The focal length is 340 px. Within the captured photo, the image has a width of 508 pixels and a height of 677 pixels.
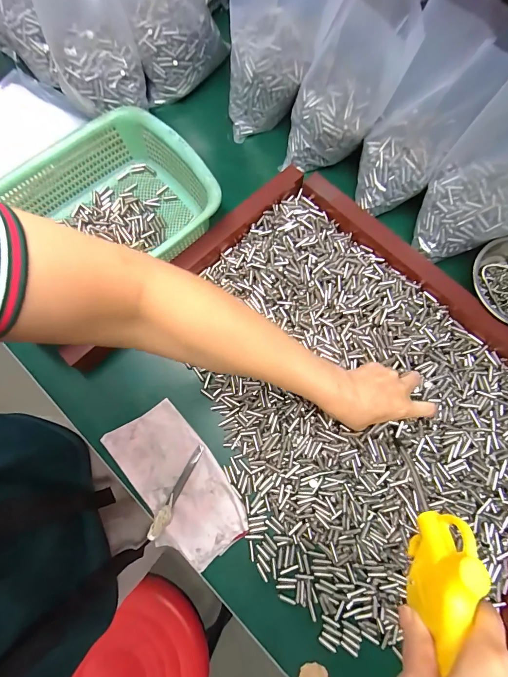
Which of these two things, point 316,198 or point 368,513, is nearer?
point 368,513

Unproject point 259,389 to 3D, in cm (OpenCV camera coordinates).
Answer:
(0.8, 6.3, 41.1)

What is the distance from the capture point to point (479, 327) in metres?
0.415

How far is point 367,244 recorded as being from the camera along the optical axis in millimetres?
472

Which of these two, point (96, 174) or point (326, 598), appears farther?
point (96, 174)

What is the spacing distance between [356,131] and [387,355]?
0.969ft

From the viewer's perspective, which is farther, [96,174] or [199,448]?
[96,174]

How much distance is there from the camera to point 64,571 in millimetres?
386

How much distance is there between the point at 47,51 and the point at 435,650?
0.791m

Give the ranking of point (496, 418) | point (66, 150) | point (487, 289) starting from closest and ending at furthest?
point (496, 418), point (487, 289), point (66, 150)

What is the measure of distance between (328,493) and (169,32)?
655 millimetres

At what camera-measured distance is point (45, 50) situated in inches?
20.35

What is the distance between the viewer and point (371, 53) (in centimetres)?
40.0

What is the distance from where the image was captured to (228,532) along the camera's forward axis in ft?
1.255

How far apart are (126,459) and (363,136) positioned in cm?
51.6

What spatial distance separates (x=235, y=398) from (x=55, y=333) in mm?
248

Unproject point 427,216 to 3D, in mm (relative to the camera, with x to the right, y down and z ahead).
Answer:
(231, -161, 436)

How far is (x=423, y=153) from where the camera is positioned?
42.7cm

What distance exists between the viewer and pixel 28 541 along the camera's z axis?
0.342 metres

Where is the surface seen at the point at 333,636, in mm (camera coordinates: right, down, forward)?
(86, 320, 351)

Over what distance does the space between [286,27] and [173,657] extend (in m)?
1.021

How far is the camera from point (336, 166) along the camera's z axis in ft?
1.675

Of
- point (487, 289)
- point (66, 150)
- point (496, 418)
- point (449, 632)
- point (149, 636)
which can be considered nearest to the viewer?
point (449, 632)
